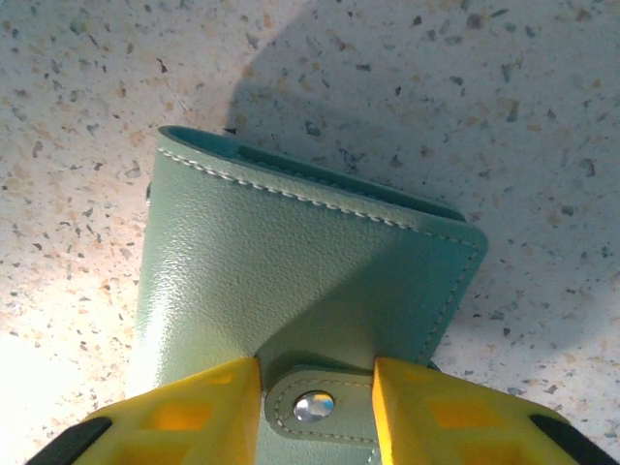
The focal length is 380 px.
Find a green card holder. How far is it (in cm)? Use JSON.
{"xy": [289, 262], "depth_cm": 8.0}
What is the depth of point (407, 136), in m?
0.088
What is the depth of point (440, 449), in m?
0.054
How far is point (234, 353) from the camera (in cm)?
8.8
